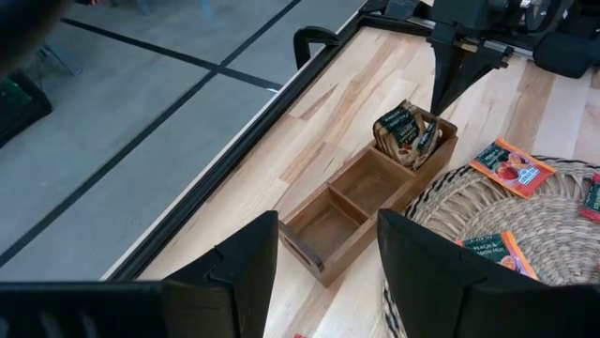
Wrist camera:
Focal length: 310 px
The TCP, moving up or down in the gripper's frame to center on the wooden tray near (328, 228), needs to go 13.6 centimeters down.
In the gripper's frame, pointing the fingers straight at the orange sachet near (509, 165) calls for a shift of 25.0 centimeters to the right and 6.7 centimeters down.
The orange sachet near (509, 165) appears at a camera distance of 37.9 centimeters.
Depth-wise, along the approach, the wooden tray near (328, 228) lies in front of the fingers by 22.8 centimeters.
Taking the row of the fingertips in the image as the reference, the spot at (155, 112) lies above it.
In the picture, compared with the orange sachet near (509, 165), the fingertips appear lower.
